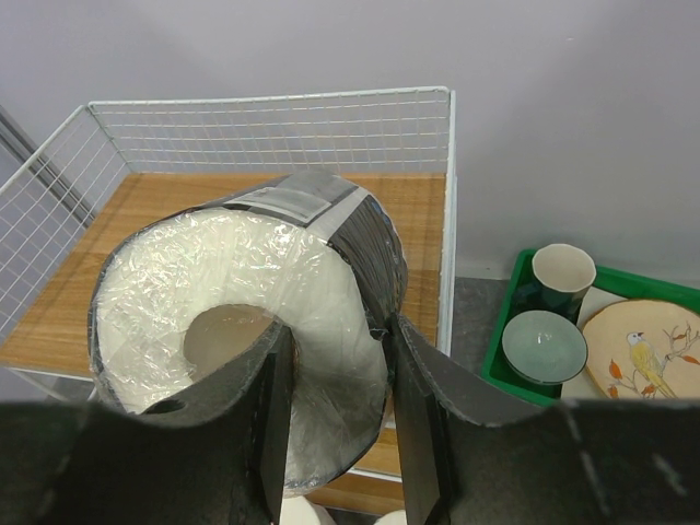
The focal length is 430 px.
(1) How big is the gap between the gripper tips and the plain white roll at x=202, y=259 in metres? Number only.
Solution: 0.052
